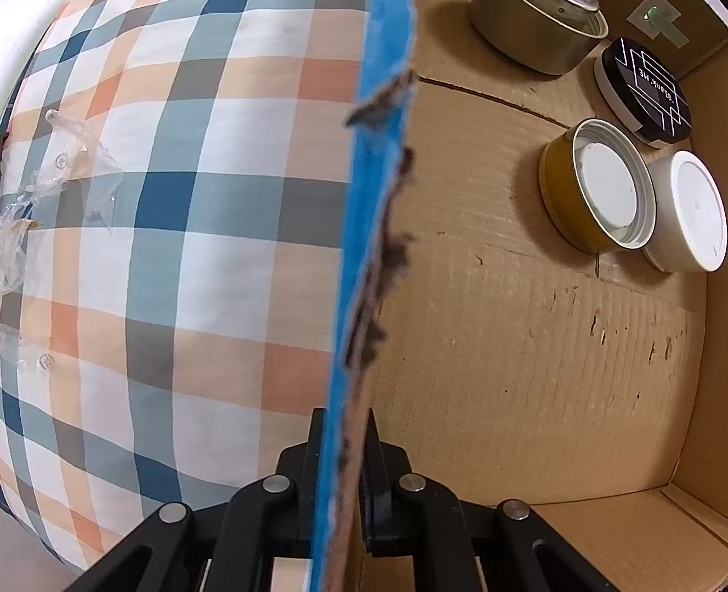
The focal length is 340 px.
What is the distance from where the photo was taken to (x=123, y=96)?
14.0 cm

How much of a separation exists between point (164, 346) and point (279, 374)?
0.06 meters

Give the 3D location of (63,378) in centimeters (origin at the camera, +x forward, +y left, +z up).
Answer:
(13.8, 18.1, -4.5)

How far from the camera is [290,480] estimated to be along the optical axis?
2.86 inches

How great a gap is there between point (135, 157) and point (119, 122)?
3.4 centimetres

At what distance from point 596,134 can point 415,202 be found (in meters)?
0.10

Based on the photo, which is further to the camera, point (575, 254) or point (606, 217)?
point (575, 254)

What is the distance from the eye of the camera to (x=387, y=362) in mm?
137

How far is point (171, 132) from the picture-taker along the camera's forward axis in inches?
5.57

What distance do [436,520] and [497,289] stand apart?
104mm

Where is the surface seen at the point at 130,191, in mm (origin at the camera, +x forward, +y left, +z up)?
(140, 121, 59)

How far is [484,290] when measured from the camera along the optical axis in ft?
0.46

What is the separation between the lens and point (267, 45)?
0.471 feet

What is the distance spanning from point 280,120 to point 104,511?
10.22 inches

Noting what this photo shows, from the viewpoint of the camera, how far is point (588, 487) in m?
0.14

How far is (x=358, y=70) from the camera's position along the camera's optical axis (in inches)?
5.71

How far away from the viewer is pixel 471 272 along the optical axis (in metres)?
0.14

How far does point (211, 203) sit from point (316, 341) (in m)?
0.08

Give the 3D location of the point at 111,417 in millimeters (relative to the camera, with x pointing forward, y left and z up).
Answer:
(139, 139, -64)
